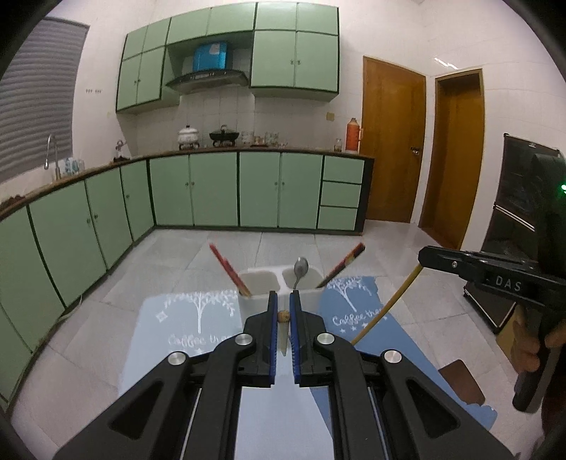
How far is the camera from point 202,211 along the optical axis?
1957 millimetres

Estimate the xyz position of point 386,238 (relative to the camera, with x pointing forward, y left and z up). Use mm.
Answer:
(2066, -1071, 26)

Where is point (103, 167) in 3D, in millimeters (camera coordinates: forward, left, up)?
(1117, 1323, 539)

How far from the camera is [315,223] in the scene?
2.013 m

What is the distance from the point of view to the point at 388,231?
2.233 meters

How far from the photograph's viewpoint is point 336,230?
2047 millimetres

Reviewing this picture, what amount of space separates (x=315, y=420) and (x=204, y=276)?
128.8 cm

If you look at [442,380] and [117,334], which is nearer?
[442,380]

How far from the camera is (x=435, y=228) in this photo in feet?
7.466

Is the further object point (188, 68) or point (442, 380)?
point (188, 68)

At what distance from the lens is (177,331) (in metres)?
0.374

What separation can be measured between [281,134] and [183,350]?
224.0cm

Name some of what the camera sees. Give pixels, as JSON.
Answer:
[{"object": "wooden chopstick", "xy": [283, 316]}]

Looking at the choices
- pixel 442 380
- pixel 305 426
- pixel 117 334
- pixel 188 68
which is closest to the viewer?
pixel 305 426

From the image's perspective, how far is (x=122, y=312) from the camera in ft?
3.205

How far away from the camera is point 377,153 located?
7.217 ft

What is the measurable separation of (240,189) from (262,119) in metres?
0.866

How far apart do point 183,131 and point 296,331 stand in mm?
2271
